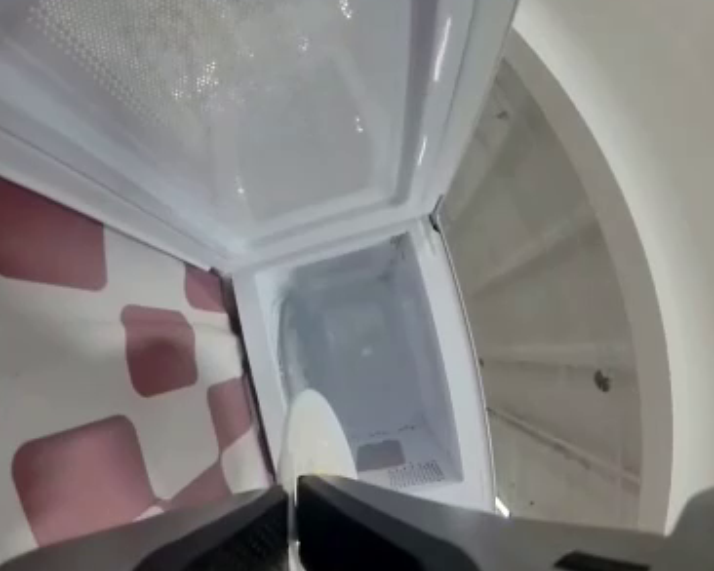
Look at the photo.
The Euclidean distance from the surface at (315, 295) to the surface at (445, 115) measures 43.8 cm.
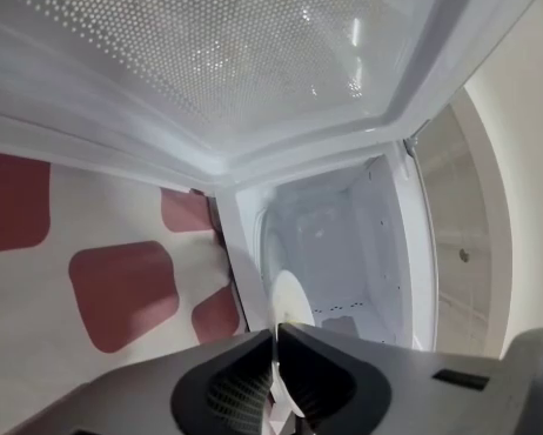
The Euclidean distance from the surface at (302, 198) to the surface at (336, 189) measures 8.0 cm.
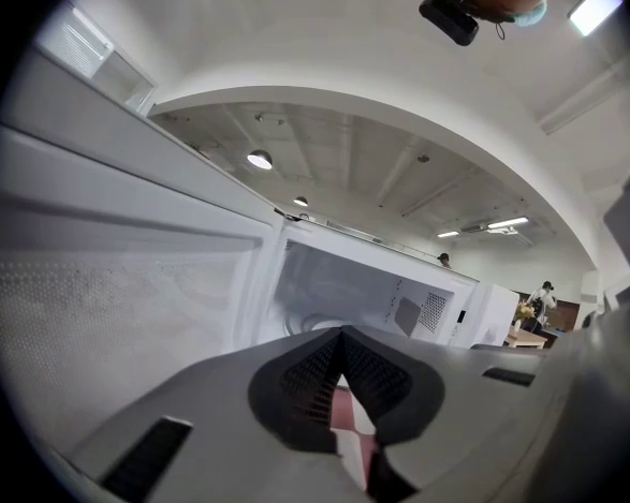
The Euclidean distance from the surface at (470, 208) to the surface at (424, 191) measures 110.9 cm.
